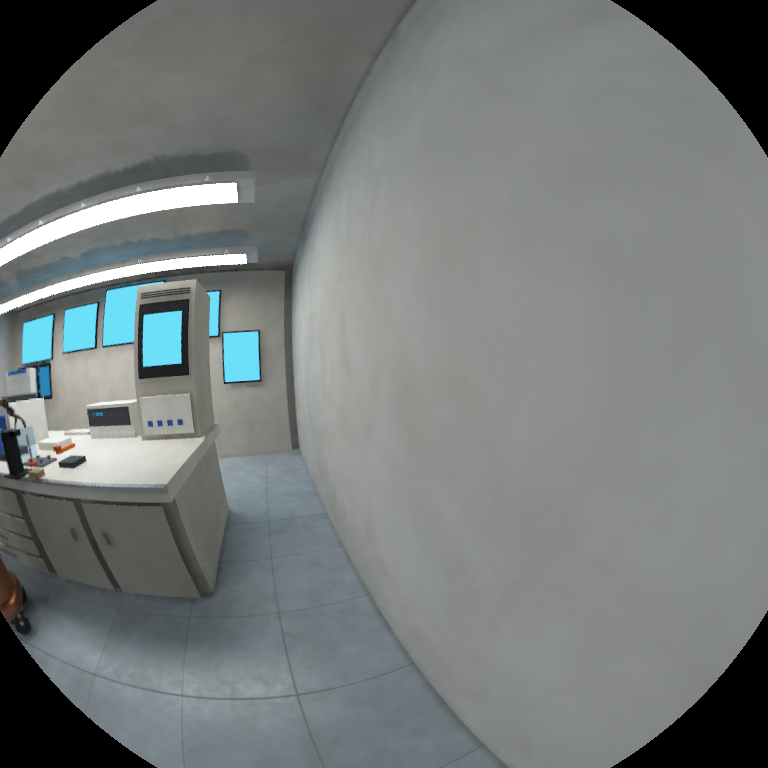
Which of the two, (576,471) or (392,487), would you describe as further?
(392,487)

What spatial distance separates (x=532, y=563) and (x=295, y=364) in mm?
4147

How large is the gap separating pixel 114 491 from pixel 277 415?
11.633ft

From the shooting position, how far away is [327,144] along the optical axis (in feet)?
5.062

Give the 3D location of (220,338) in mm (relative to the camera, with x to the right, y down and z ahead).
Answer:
(-2715, -756, 3854)

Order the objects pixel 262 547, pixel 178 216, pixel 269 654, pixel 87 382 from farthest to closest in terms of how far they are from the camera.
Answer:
pixel 87 382
pixel 178 216
pixel 262 547
pixel 269 654

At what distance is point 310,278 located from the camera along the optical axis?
240.6 centimetres

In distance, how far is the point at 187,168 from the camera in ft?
4.433

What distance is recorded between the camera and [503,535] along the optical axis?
17.37 inches

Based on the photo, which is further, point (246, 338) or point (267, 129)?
point (246, 338)

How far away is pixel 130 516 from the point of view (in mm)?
895

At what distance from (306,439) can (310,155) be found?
3.227m

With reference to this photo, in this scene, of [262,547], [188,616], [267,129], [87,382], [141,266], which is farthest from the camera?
[87,382]

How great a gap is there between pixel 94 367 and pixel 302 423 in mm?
4217

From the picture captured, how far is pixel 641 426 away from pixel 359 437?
1.128 metres

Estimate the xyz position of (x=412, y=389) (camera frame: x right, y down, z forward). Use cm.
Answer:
(8.1, 1.6, 75.7)

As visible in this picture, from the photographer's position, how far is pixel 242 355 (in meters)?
3.964

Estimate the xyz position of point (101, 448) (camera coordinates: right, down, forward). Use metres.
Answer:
(-2.256, 0.515, 1.242)

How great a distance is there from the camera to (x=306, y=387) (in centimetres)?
294.2

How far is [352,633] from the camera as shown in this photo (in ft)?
3.369

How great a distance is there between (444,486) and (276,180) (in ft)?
9.272

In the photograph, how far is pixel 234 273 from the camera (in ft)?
12.652
